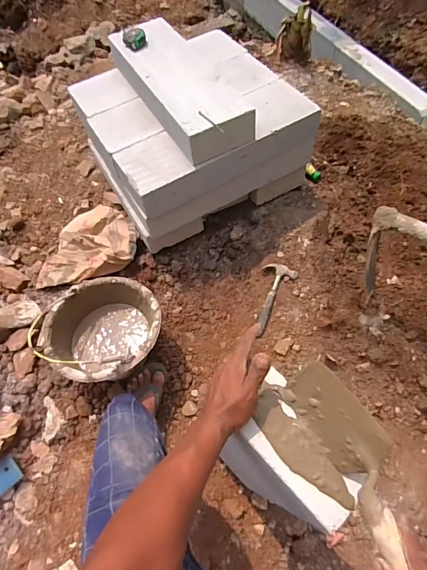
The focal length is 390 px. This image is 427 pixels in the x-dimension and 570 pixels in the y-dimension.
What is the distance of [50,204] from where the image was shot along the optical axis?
5.065 feet

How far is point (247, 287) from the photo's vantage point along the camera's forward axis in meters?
1.306

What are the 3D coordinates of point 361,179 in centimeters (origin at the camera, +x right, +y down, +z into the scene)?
(60.7, -43.4, 158.6)

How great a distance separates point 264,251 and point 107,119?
2.221ft

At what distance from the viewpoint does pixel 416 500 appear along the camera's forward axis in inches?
46.77

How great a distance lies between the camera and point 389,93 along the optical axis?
1891 mm

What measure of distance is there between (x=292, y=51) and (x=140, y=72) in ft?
3.017

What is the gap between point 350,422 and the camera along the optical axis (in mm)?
487

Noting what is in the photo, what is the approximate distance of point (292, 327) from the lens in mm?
1233

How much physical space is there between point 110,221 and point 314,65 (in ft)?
4.288

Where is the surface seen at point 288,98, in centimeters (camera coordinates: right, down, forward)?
(23.7, -58.9, 121.6)

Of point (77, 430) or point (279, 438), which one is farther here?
point (77, 430)

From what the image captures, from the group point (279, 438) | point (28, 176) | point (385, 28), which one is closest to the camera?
point (279, 438)

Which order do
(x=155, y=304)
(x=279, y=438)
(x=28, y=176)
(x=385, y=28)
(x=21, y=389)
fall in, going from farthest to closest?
(x=385, y=28) → (x=28, y=176) → (x=21, y=389) → (x=155, y=304) → (x=279, y=438)

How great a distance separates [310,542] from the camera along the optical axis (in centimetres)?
109.7

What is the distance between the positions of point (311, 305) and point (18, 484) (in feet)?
3.314

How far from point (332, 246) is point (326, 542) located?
3.094ft

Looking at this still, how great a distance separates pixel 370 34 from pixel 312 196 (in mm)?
1494

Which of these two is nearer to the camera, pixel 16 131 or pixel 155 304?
pixel 155 304

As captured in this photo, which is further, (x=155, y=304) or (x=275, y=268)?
(x=275, y=268)

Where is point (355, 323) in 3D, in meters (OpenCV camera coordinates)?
(0.453, 0.123, 1.230)

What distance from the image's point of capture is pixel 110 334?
1.130m

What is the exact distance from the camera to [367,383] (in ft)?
3.986
